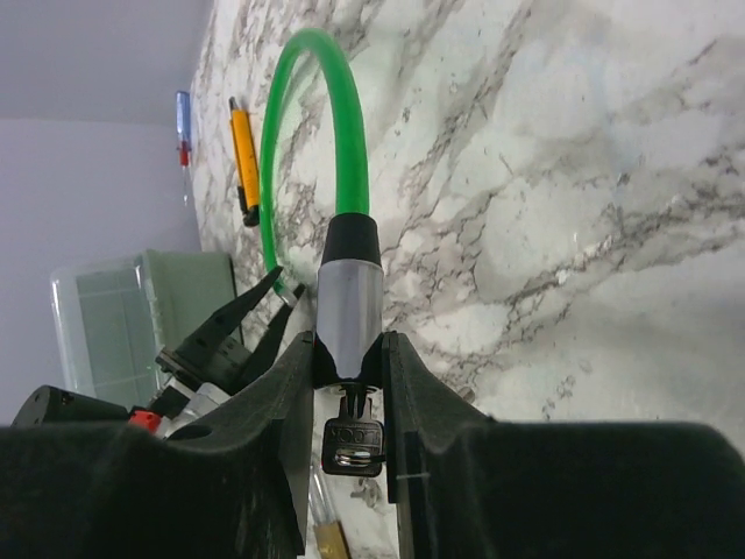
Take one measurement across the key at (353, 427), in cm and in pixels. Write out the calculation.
Real size ~ 2.2 cm
Edges: (351, 475), (356, 394)
Size in pixels = sqrt((356 - 351)**2 + (475 - 394)**2) = 81 px
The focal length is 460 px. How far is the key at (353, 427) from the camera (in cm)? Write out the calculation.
Distance = focal length * real size / size in pixels = 460 * 2.2 / 81 = 12.5 cm
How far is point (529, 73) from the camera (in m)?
0.190
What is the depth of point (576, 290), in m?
0.185
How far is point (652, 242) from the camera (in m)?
0.157
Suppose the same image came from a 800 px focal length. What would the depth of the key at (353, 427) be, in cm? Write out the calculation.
Distance = focal length * real size / size in pixels = 800 * 2.2 / 81 = 21.7 cm
